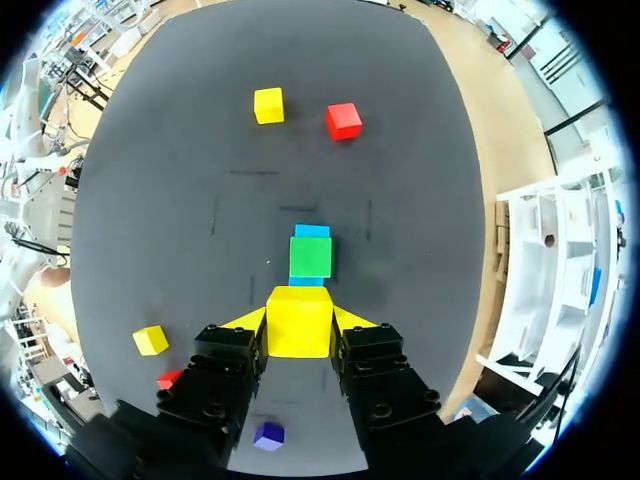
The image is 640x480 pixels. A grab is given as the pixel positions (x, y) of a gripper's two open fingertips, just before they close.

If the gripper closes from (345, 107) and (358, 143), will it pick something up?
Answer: Yes

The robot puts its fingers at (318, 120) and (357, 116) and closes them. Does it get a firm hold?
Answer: Yes

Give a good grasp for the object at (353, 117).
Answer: [[325, 138], [364, 132]]

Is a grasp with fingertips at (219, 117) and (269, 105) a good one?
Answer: No

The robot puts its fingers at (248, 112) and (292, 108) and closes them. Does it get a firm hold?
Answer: Yes

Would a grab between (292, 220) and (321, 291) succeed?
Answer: Yes

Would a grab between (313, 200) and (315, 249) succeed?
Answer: No

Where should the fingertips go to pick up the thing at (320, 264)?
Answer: [[279, 255], [337, 255]]

